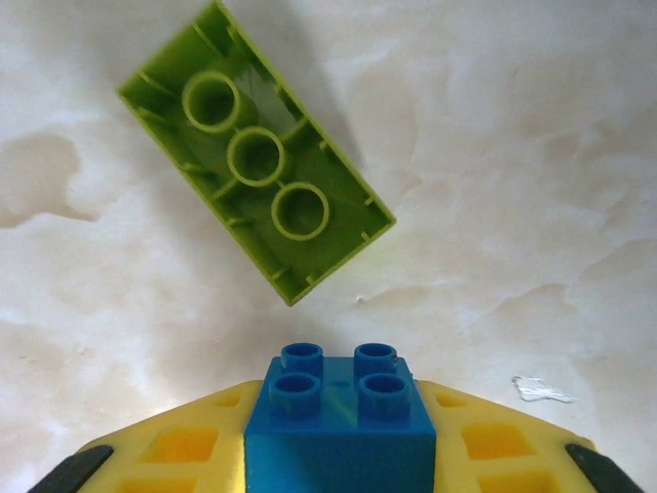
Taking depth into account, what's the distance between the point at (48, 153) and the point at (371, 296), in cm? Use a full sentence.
The straight-line distance between the point at (48, 153) and the point at (371, 296) is 10.3cm.
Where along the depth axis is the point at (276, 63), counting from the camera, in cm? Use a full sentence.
The image puts the point at (276, 63) at a depth of 11.0cm.
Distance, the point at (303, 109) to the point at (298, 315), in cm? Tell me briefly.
Straight-line distance, the point at (303, 109) to the point at (298, 315): 5.7cm.
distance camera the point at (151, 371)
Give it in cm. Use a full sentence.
The camera depth at the point at (151, 371) is 12.1cm.
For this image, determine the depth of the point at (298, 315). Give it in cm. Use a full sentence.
Looking through the camera, the point at (298, 315) is about 11.6cm away.
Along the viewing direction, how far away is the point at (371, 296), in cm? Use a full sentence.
Along the camera's viewing axis, the point at (371, 296) is 11.4cm out.
